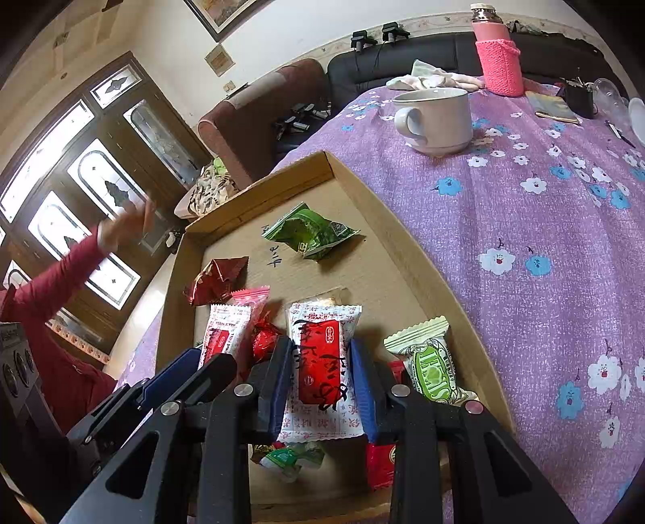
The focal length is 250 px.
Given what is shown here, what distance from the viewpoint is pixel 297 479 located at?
10.9 cm

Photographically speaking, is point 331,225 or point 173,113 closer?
point 331,225

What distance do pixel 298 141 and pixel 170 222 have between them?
2.27m

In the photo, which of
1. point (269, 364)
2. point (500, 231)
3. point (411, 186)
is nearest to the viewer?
point (269, 364)

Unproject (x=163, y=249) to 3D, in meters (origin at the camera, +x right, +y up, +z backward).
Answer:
(-1.902, 0.348, -2.599)

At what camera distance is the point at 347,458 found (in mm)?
107

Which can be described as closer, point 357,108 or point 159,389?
point 159,389

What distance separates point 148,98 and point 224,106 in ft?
7.50

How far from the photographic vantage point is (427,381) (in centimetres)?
9.8

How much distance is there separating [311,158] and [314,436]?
0.27 meters

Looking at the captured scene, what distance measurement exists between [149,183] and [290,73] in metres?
2.16

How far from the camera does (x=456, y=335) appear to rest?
4.12 inches

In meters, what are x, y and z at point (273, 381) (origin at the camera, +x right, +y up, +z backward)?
(-0.017, -0.038, -0.084)

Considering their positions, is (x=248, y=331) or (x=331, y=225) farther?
(x=331, y=225)

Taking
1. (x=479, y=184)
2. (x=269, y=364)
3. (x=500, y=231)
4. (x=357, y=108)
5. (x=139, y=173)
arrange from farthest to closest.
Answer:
(x=139, y=173), (x=357, y=108), (x=479, y=184), (x=500, y=231), (x=269, y=364)

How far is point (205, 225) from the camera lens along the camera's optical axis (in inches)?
11.25

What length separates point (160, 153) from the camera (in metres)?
2.29

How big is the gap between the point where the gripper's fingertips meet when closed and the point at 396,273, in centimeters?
7.6

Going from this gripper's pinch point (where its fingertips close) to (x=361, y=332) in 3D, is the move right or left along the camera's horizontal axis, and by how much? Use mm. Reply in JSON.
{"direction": "right", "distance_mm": 25}

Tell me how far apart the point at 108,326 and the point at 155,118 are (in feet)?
8.51

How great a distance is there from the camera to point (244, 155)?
114.1cm

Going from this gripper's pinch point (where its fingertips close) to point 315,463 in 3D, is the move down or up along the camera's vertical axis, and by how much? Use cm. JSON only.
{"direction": "down", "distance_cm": 5.9}

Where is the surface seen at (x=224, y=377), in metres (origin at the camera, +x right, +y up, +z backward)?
(-0.054, -0.056, -0.125)

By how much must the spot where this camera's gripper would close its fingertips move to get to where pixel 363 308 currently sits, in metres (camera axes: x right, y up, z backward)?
(0.028, 0.016, -0.031)

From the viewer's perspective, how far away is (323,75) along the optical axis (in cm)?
129.7

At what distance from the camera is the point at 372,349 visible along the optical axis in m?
0.14

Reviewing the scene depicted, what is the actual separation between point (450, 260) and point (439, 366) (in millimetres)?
83
